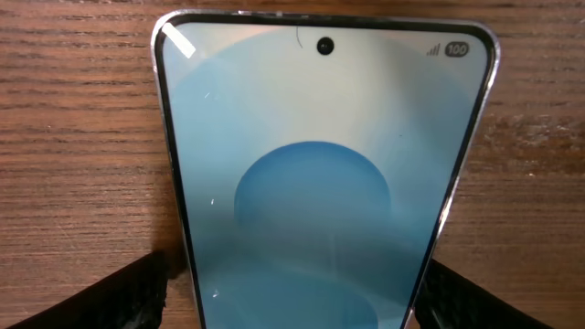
planar fingertip move to the phone @ (322, 106): Right by 7 mm, then up by 55 mm
the phone @ (322, 106) range from camera: 66 mm
